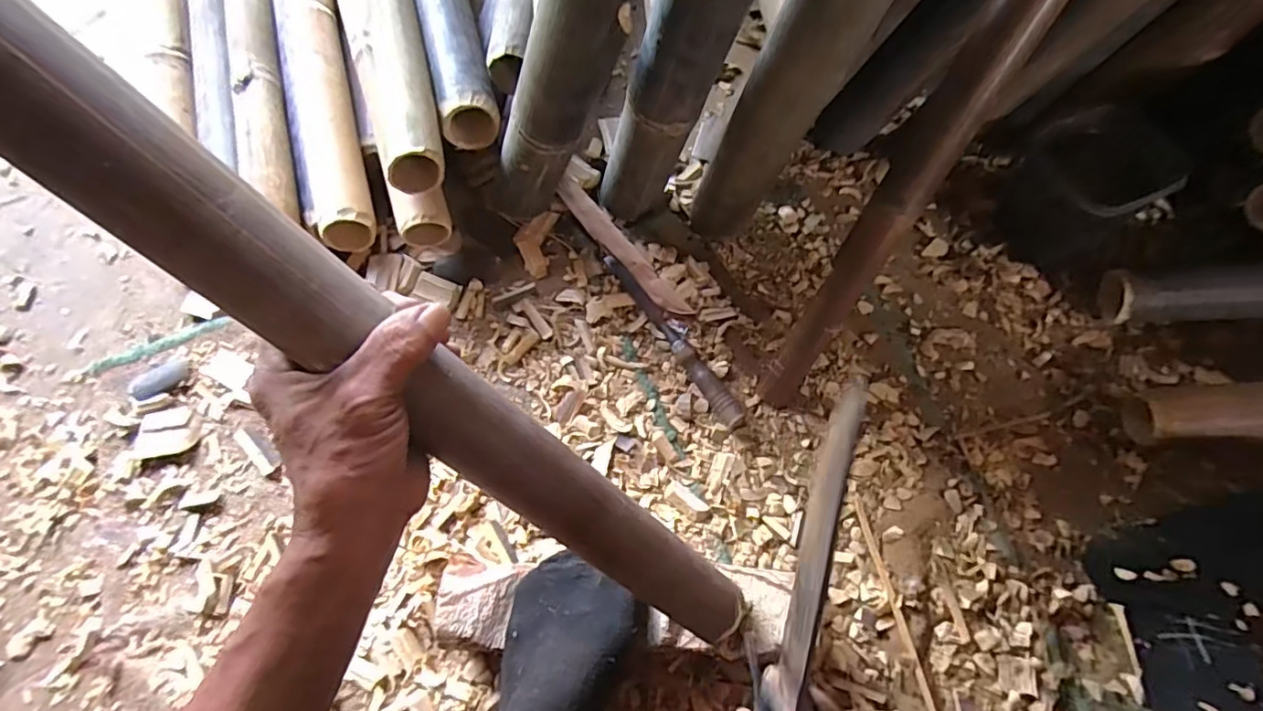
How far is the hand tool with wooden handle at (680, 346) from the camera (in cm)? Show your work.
Endpoints: (603, 260), (741, 423)
Actual size ~ 23.8 cm
Size in pixels = sqrt((741 - 603)**2 + (423 - 260)**2) = 214 px
Focal length ~ 560 px
Depth = focal length * actual size / size in pixels = 560 * 23.8 / 214 = 62.3 cm
